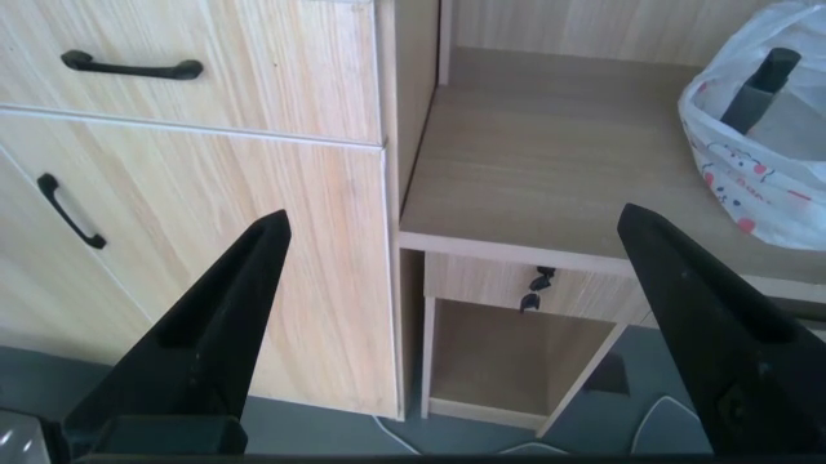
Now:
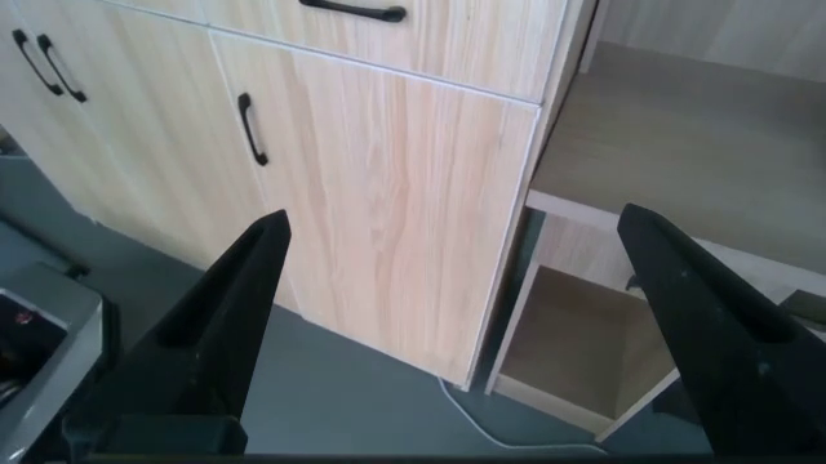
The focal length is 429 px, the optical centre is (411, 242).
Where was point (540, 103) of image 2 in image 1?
[381, 144]
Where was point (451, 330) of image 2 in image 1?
[367, 373]
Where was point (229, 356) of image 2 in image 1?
on the gripper
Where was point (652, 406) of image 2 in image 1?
[583, 392]
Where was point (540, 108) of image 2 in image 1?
[383, 149]
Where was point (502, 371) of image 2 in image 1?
[432, 396]
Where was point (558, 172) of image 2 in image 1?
[428, 204]
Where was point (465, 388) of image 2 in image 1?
[400, 419]
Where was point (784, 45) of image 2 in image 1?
[621, 31]
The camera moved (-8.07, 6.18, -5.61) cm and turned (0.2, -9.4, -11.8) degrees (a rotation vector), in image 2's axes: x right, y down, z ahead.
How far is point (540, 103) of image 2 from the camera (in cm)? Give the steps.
Same point in image 1: (381, 144)
Lens distortion: small
With the camera's turn undone = (381, 144) rotated by (-0.2, 9.4, 11.8) degrees = (472, 148)
Parallax in x = 472 - 540 = -68 px
Pixels from centre = 472 - 411 = 61 px
Depth = (focal length * move right - pixels from centre * move ahead) / parallax = (429 * (-8.07) - 61 * (-5.61)) / (-68) = (-3462.03 - (-342.21)) / (-68) = -3119.82 / (-68) = 45.9 cm
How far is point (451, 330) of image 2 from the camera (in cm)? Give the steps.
Same point in image 1: (367, 373)
Lens distortion: small
With the camera's turn undone = (367, 373) rotated by (-0.2, 9.4, 11.8) degrees = (411, 369)
Parallax in x = 411 - 451 = -40 px
Pixels from centre = 411 - 411 = 0 px
Depth = (focal length * move right - pixels from centre * move ahead) / parallax = (429 * (-8.07) - 0 * (-5.61)) / (-40) = (-3462.03 - 0) / (-40) = -3462.03 / (-40) = 86.6 cm
